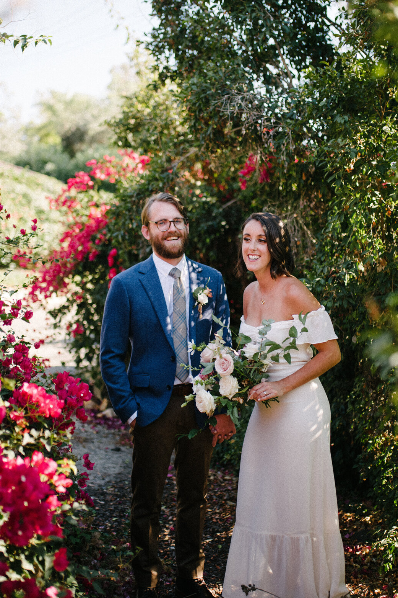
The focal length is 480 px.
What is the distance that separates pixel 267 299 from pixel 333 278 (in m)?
0.75

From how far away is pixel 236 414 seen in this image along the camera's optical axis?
2441mm

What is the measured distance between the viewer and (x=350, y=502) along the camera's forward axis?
4.11 metres

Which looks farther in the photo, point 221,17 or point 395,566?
point 221,17

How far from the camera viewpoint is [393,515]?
2940 mm

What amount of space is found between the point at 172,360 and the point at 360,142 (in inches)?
71.0

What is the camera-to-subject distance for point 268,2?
4.39 metres

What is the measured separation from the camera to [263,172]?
15.0 ft

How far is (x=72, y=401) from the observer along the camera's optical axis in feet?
6.11

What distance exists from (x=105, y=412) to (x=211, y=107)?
449 centimetres

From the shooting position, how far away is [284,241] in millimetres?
2763

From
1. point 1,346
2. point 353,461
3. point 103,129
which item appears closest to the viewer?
point 1,346

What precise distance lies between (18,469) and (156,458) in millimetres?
1472

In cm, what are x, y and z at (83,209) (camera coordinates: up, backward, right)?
(118, -636, -153)

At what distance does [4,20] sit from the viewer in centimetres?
236

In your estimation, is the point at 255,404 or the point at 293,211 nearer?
the point at 255,404

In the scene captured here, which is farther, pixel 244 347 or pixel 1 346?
pixel 244 347

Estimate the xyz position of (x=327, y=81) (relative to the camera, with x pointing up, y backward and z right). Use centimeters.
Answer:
(151, -335, 89)

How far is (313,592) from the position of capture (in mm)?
2464

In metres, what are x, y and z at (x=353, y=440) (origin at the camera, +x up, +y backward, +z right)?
(-1.14, -3.82, 1.24)

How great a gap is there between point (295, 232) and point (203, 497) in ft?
8.10

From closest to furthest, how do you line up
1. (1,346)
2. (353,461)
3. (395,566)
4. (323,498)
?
(1,346) → (323,498) → (395,566) → (353,461)

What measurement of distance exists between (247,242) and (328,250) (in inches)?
33.1
